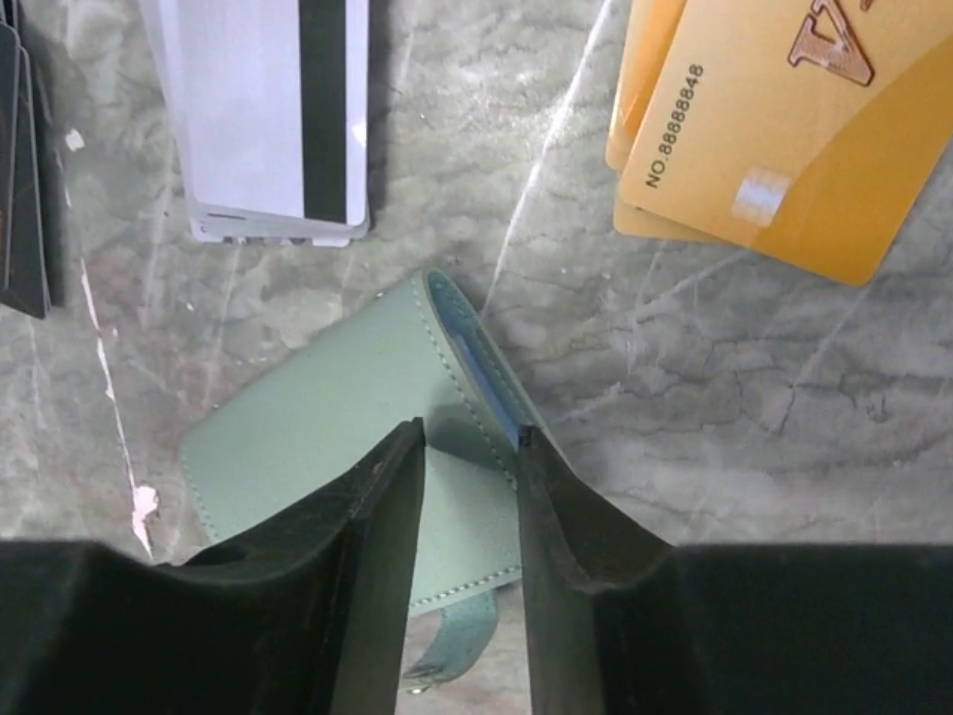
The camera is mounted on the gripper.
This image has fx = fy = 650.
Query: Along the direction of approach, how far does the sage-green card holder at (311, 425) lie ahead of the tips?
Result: 14 millimetres
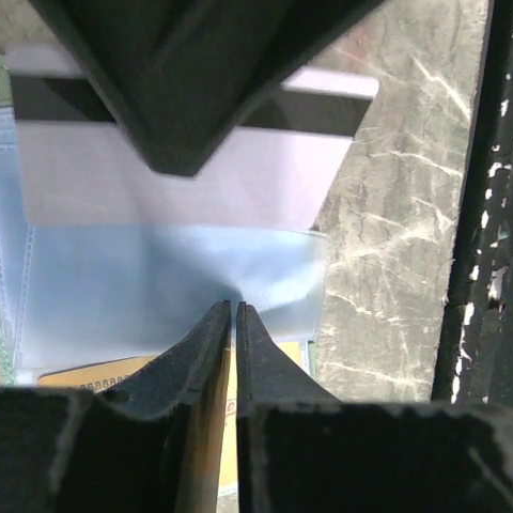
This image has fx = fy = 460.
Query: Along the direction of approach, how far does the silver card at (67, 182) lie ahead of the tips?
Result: 10 millimetres
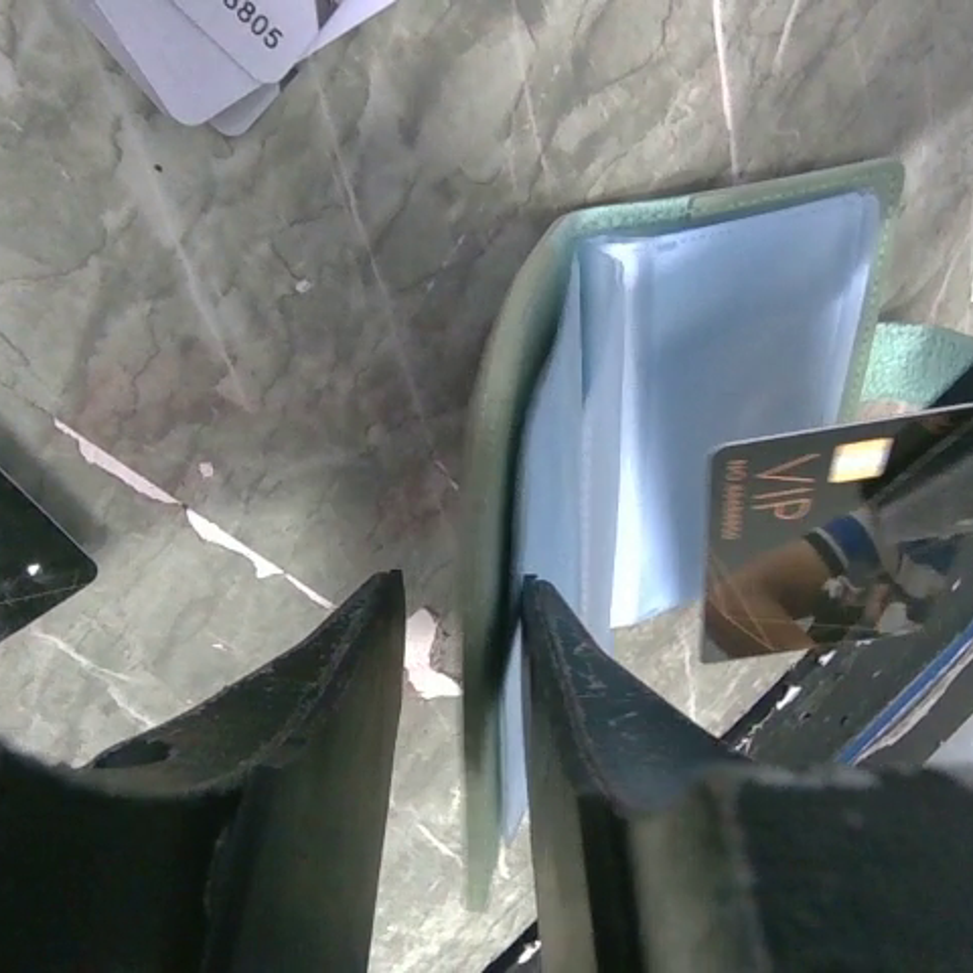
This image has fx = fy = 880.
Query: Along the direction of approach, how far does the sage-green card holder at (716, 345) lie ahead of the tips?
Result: 61 millimetres
